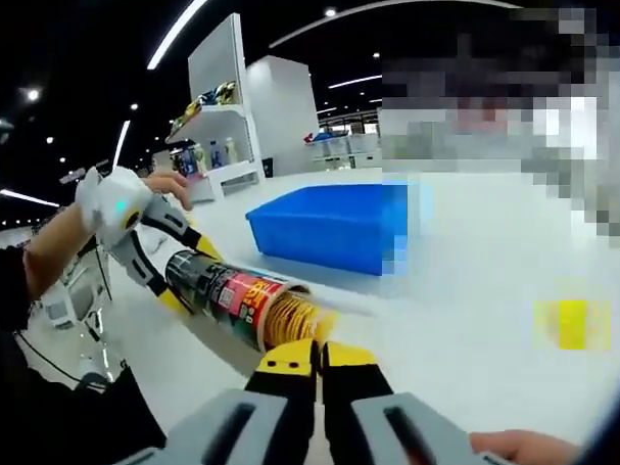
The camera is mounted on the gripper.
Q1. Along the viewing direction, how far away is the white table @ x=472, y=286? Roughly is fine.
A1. Approx. 18 centimetres

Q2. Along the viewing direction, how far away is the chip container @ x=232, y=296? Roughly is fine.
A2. Approx. 16 centimetres

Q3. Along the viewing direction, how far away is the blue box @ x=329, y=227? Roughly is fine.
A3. Approx. 25 centimetres

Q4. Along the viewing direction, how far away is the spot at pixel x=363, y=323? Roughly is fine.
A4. Approx. 19 centimetres

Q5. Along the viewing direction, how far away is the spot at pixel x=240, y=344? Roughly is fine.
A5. Approx. 19 centimetres

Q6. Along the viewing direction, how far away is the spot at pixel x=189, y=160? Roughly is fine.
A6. Approx. 117 centimetres

